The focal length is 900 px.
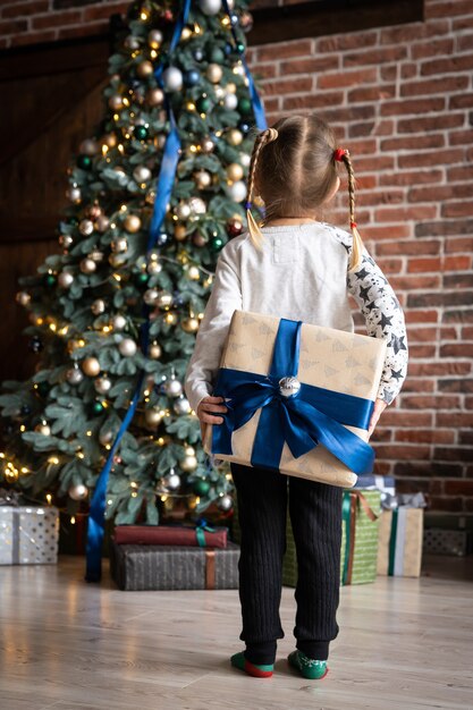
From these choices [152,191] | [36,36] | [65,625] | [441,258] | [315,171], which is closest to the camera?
[315,171]

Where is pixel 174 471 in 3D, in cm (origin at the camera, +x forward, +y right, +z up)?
(321, -22, -41)

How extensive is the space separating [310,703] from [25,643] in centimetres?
75

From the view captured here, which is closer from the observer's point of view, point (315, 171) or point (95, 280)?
point (315, 171)

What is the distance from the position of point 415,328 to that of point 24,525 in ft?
6.18

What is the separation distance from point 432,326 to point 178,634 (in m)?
2.16

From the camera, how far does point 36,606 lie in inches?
101

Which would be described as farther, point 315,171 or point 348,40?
point 348,40

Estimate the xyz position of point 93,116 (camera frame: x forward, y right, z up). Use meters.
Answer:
(4.68, -0.74, 1.24)

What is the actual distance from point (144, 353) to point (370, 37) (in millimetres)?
1936

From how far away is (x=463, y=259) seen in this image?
156 inches

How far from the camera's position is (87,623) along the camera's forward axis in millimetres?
2375

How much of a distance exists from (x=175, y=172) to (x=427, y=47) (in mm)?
1480

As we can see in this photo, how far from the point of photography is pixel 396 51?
4113 millimetres

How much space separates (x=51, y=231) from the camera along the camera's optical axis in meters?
4.70

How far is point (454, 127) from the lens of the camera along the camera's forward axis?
400 centimetres

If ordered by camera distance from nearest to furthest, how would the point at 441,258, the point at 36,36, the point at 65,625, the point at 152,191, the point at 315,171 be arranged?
the point at 315,171, the point at 65,625, the point at 152,191, the point at 441,258, the point at 36,36

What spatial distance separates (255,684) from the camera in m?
1.85

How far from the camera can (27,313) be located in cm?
462

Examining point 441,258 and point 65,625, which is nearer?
point 65,625

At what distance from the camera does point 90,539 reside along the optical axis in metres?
3.11

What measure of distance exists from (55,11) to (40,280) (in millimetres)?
2001

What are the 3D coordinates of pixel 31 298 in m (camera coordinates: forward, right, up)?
(3.55, -0.81, 0.22)
